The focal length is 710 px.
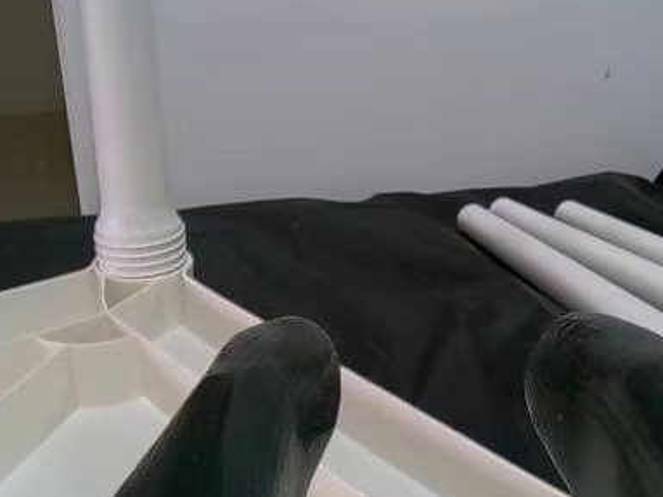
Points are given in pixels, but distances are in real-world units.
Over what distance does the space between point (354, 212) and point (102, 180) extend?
28.8cm

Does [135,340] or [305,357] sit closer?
[305,357]

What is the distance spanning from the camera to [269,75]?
0.599 meters

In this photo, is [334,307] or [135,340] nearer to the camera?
[135,340]

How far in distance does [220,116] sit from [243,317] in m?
0.272

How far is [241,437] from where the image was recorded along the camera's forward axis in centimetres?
6.7

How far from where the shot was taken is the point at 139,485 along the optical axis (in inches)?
2.56

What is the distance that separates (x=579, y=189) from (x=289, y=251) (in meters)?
0.319

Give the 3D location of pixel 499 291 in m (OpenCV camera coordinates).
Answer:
(0.125, 0.033, 0.515)

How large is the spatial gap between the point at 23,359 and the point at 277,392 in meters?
0.315

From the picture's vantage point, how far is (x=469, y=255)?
0.561m

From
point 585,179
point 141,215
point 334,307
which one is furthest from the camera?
point 585,179

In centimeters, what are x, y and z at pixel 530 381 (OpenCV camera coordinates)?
(2.9, 1.9, 9.8)

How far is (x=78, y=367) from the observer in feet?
1.176

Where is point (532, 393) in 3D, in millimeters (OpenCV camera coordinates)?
(29, 21, 96)

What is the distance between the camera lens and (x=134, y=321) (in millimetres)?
366

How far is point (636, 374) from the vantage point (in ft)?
0.229

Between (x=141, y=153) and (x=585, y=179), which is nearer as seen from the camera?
(x=141, y=153)

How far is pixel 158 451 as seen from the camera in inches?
2.71

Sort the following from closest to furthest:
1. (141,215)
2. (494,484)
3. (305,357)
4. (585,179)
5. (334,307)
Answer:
(305,357) → (494,484) → (141,215) → (334,307) → (585,179)

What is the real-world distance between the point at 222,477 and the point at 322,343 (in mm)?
35

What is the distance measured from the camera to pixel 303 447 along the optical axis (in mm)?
78

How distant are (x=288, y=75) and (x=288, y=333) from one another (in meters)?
0.535
